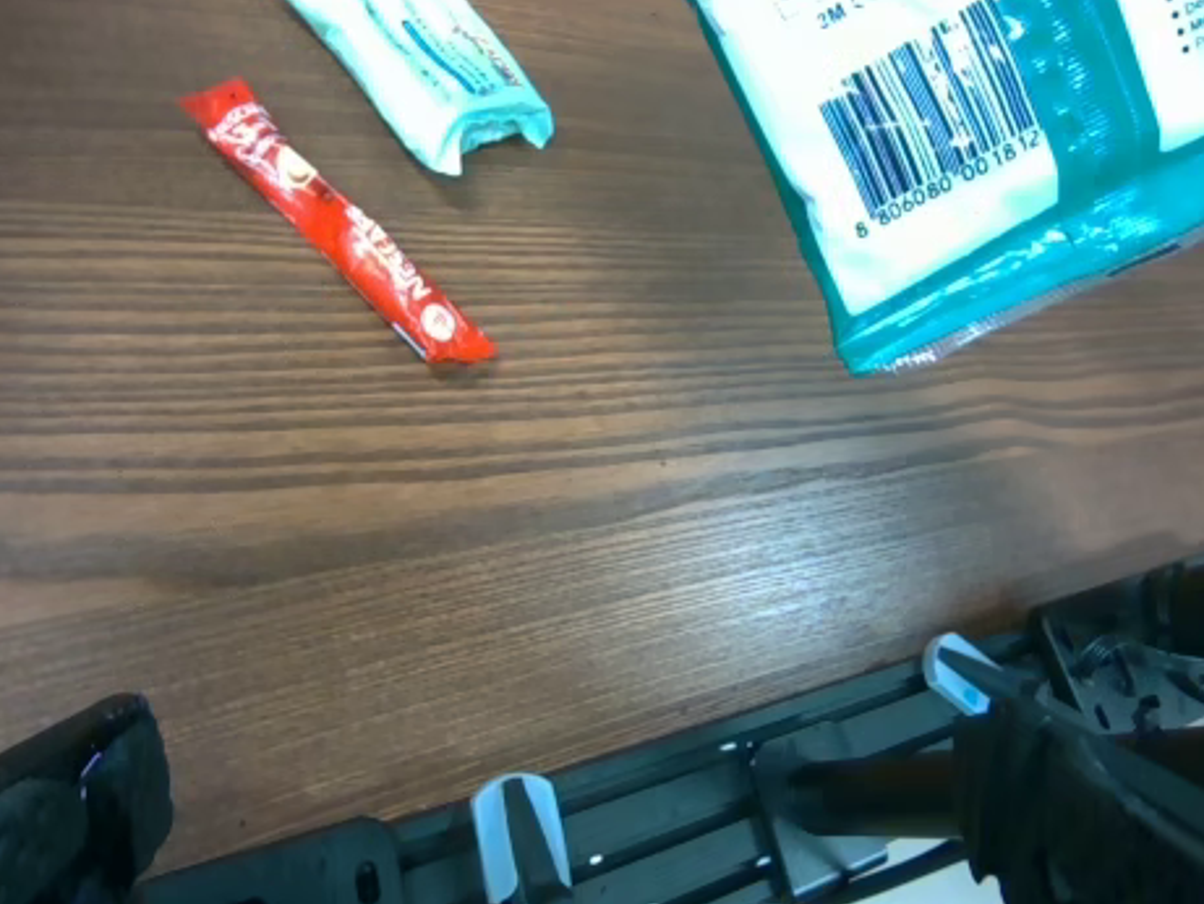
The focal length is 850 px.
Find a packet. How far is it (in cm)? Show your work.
Position in the image: (447, 340)
Edges: (208, 92), (464, 361)
Size in pixels = √((464 - 208)² + (361 - 92)²) = 371 px
Actual size ≈ 14.8 cm
Distance = focal length × actual size / size in pixels = 850 × 14.8 / 371 = 33.9 cm
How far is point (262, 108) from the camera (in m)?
0.34
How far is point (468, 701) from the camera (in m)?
0.29
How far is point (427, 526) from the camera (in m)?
0.31
